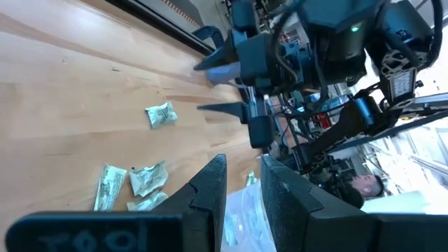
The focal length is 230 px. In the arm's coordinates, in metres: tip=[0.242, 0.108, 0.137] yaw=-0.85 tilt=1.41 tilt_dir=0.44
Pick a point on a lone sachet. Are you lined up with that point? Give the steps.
Lone sachet: at (161, 115)
Going straight down, the gripper lands at: (55, 239)
Offset right in the image: about 0.034 m
Offset up in the image: about 0.179 m
Image right, in the arm's axes = (cos(yaw), sin(yaw)) = (cos(-0.85), sin(-0.85)) = (0.660, -0.751)
Image up, in the arm's axes = (-sin(yaw), cos(yaw)) = (0.751, 0.660)
Move = offset right * image right + offset up * image up = 0.034 * (0.660, -0.751) + 0.179 * (0.751, 0.660) = (0.157, 0.093) m
Target = tip + move = (0.242, 0.108) + (0.157, 0.093) = (0.399, 0.201) m
Length of the move = sqrt(0.157^2 + 0.093^2) = 0.182 m
Lined up (within 0.02 m)? 0.182 >= 0.02, so no
